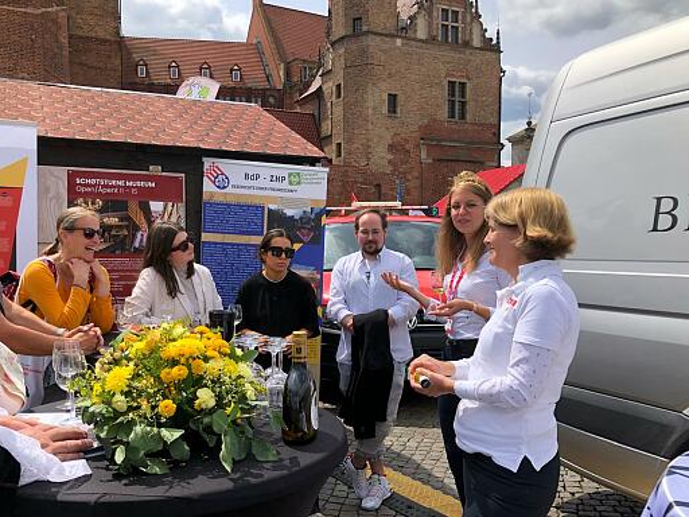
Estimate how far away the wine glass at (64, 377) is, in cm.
228.1
